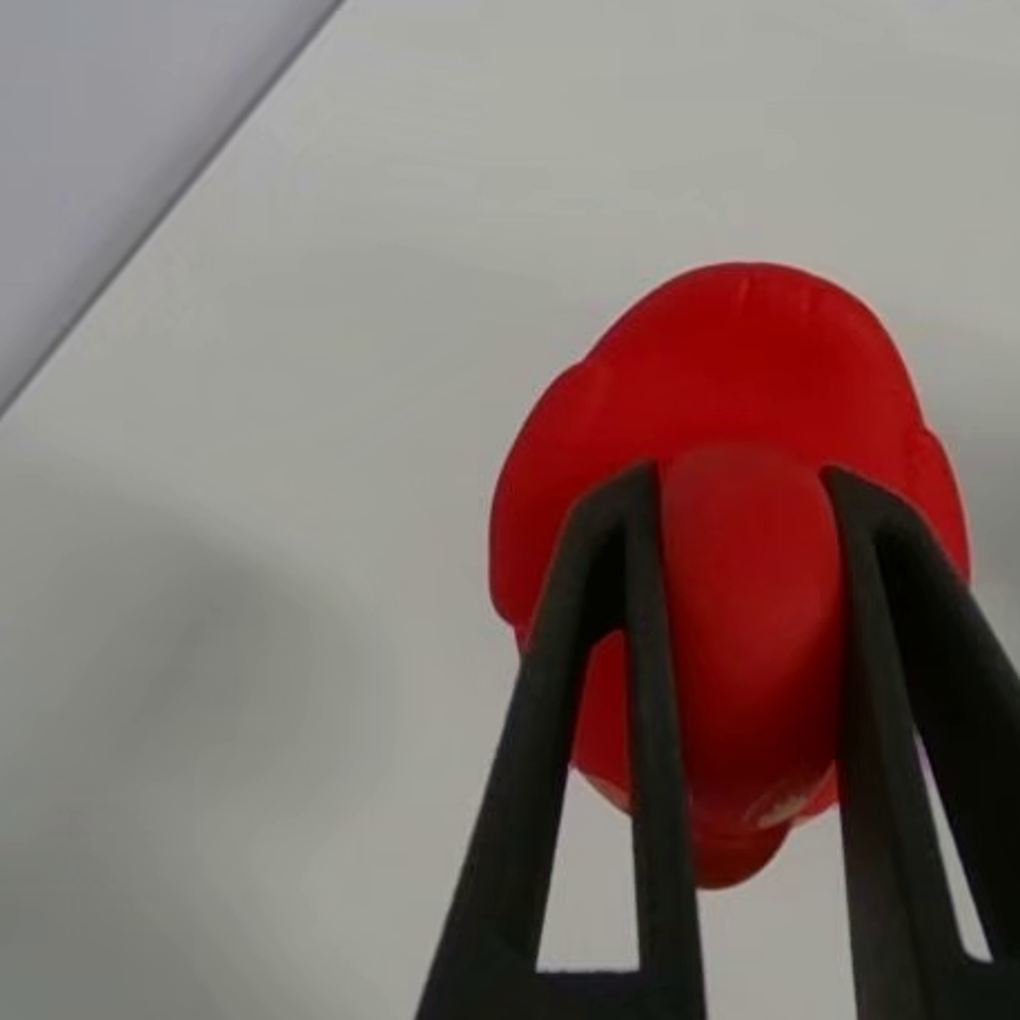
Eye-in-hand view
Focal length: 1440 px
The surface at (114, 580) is 0cm above the table.
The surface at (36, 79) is 4cm above the table.
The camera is 26cm above the table.
